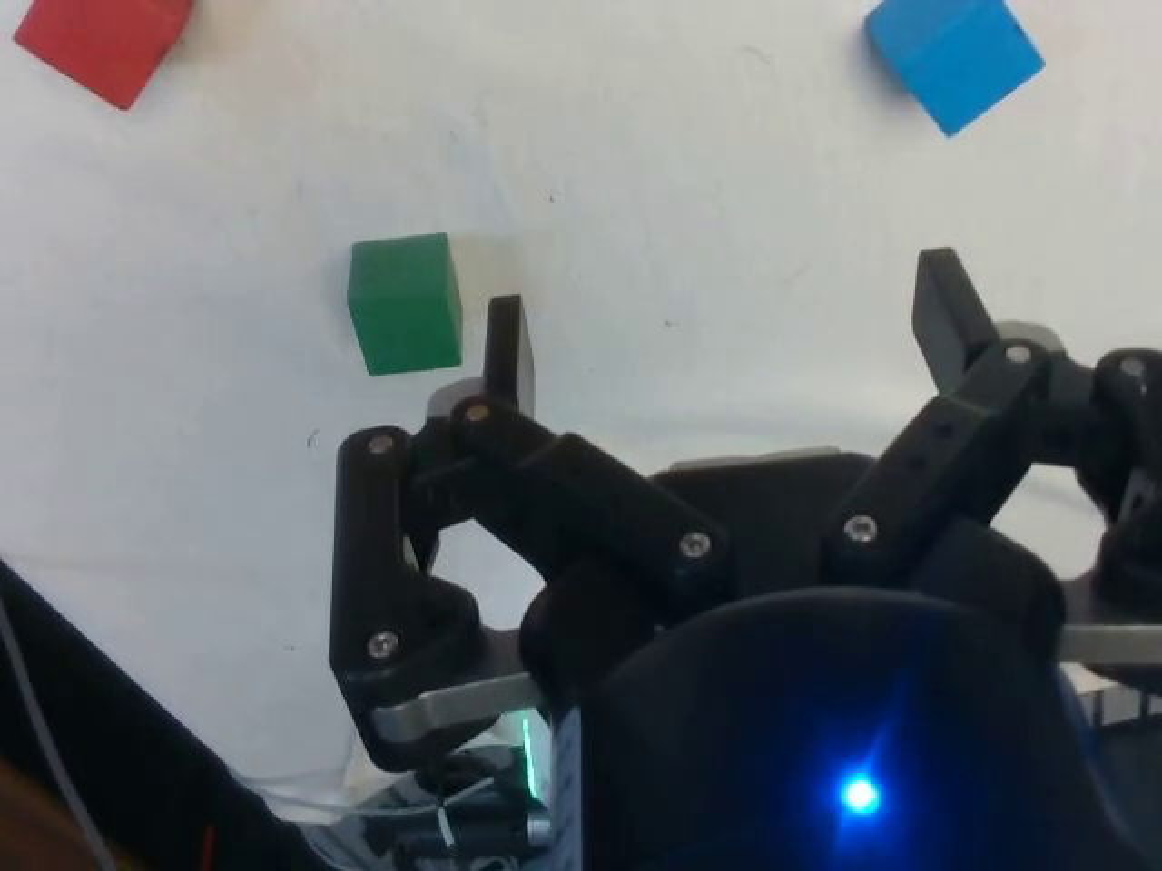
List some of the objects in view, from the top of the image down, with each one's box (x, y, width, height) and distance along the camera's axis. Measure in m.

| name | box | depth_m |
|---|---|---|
| blue cube | [866, 0, 178, 136] | 0.472 |
| green cube | [347, 234, 114, 142] | 0.538 |

